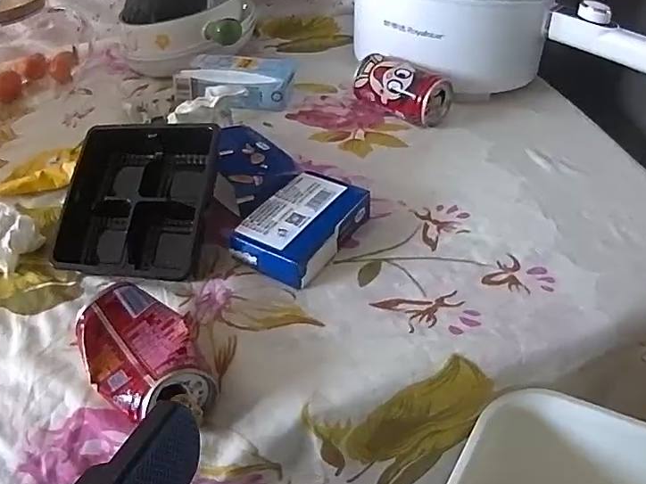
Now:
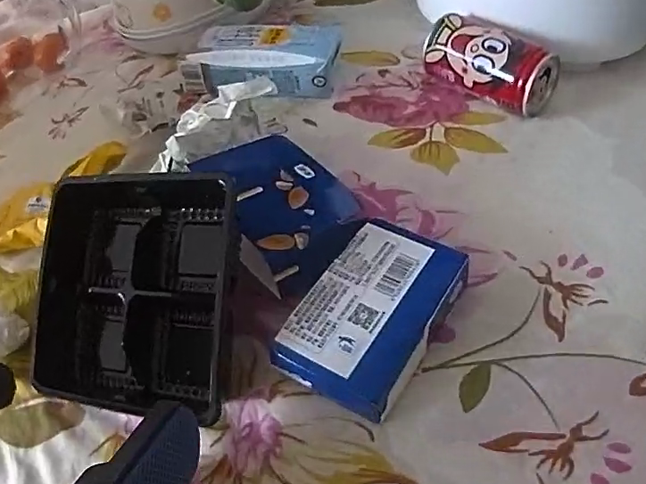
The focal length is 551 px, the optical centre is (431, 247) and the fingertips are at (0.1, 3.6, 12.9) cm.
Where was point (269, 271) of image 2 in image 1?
[233, 197]
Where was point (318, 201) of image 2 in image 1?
[271, 162]
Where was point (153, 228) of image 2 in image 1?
[154, 167]
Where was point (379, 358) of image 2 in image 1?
[303, 242]
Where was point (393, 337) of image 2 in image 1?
[314, 231]
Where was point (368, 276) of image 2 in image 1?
[300, 199]
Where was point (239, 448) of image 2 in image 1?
[199, 307]
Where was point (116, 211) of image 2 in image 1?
[127, 155]
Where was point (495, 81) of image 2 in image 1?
[402, 98]
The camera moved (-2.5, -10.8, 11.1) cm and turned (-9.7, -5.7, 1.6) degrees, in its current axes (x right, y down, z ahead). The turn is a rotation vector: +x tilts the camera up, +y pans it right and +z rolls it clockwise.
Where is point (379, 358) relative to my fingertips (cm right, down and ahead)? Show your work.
Same point in image 1: (303, 242)
Lens distortion: small
With the camera's turn undone = (303, 242) rotated by (9.7, 5.7, -1.6) degrees = (357, 151)
Disparity in y = 151 − 358 = -207 px
Pixels from centre = 151 − 247 = -96 px
Depth = (focal length × move down − pixels from centre × move ahead) / disparity = (551 × (-10.8) − (-96) × 11.1) / (-207) = (-5950.8 − (-1065.6)) / (-207) = -4885.2 / (-207) = 23.6 cm
Right of the camera ≈ -2.3 cm
Down from the camera ≈ 4.9 cm
Offset = (right, down, depth) − fingertips = (-2.3, 4.9, 23.6) − (0.1, 3.6, 12.9) = (-2.4, 1.3, 10.7) cm
Between the fingers? no
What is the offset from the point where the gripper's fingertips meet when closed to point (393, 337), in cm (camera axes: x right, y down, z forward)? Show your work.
Same point in image 1: (314, 231)
Lens distortion: small
With the camera's turn undone = (314, 231) rotated by (9.7, 5.7, -1.6) degrees = (367, 140)
Disparity in y = 140 − 337 = -197 px
Pixels from centre = 140 − 247 = -107 px
Depth = (focal length × move down − pixels from centre × move ahead) / disparity = (551 × (-10.8) − (-107) × 11.1) / (-197) = (-5950.8 − (-1187.7)) / (-197) = -4763.1 / (-197) = 24.2 cm
Right of the camera = (x − centre x) × depth / focal length = (393 − 431) × 24.2 / 551 = -1.7 cm
Down from the camera = (y − centre y) × depth / focal length = (337 − 247) × 24.2 / 551 = 4.0 cm
Offset = (right, down, depth) − fingertips = (-1.7, 4.0, 24.2) − (0.1, 3.6, 12.9) = (-1.8, 0.4, 11.3) cm
Between the fingers? no
